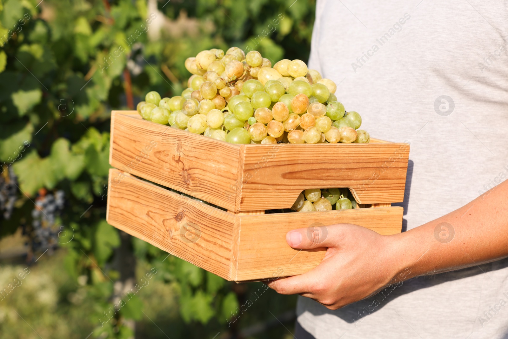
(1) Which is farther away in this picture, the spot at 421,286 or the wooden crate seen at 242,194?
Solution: the spot at 421,286
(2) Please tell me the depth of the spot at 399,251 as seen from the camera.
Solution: about 76.3 centimetres
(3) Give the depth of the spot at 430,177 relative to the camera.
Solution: about 84.5 centimetres
